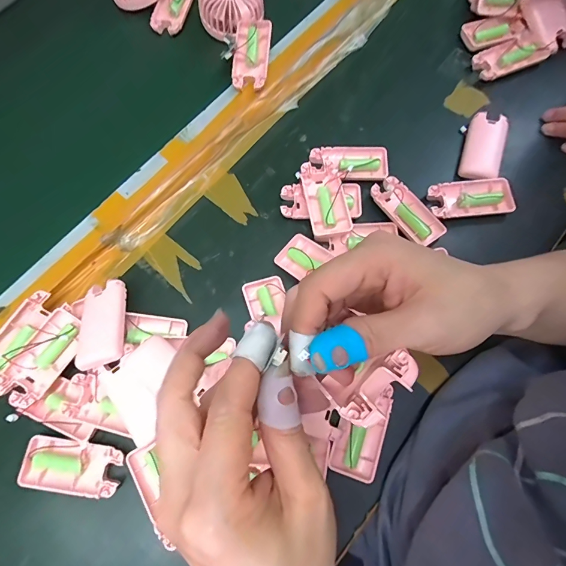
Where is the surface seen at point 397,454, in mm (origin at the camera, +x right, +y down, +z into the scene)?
(110, 166, 342)

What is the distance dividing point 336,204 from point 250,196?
4.32 inches

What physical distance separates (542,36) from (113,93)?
618mm

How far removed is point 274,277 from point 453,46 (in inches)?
16.53

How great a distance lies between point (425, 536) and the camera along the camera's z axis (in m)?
0.255

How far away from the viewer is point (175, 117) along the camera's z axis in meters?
0.569

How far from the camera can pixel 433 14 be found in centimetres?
49.4

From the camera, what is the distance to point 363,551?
343mm

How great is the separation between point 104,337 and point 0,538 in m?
0.215

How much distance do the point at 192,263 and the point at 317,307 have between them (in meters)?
0.277

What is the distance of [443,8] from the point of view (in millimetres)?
499

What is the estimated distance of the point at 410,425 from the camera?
34.4cm

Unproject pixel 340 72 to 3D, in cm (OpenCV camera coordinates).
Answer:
(8.0, -29.5, 49.6)

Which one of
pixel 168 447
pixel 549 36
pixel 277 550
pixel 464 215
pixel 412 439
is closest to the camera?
pixel 277 550

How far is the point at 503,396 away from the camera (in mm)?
313

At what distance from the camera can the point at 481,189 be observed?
0.422 meters

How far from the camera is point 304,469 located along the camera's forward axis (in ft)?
0.509

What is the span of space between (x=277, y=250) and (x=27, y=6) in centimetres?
52.1

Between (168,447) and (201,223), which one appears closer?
(168,447)

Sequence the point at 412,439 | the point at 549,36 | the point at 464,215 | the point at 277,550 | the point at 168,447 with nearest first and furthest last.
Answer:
the point at 277,550 < the point at 168,447 < the point at 412,439 < the point at 464,215 < the point at 549,36

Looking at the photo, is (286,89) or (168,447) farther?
(286,89)

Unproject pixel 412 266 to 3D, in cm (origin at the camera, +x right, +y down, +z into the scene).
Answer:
(6.3, -0.8, 17.3)
